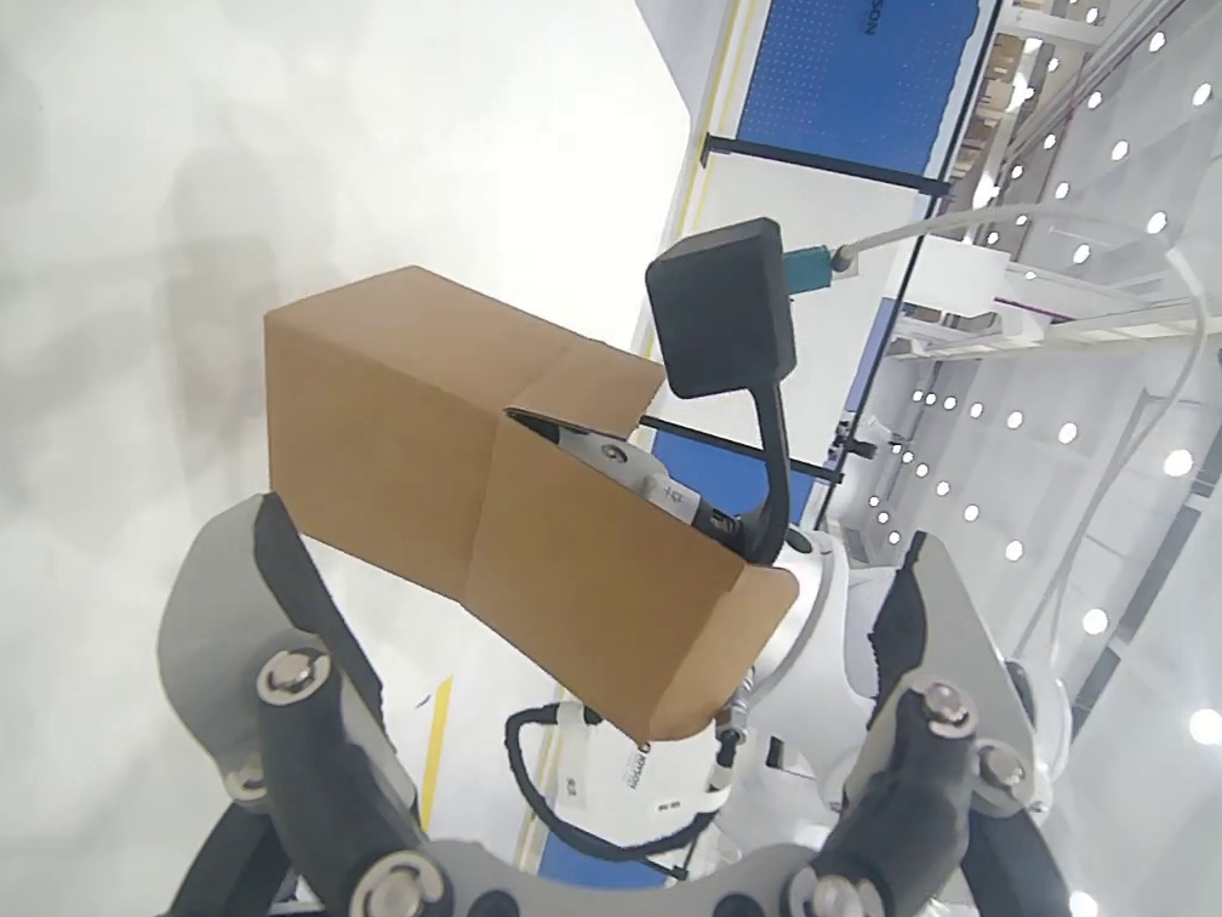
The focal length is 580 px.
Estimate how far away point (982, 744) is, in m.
0.082
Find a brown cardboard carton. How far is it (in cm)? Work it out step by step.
Pixel: (398, 450)
Endpoints: (267, 315), (772, 630)
Span in pixels = √((772 − 267)² + (630 − 315)²) = 595 px
Physical span ≈ 17.5 cm
Distance = focal length × physical span ÷ span in pixels = 580 × 17.5 ÷ 595 = 17.1 cm
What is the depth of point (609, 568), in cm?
16.8
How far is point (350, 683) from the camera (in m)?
0.083
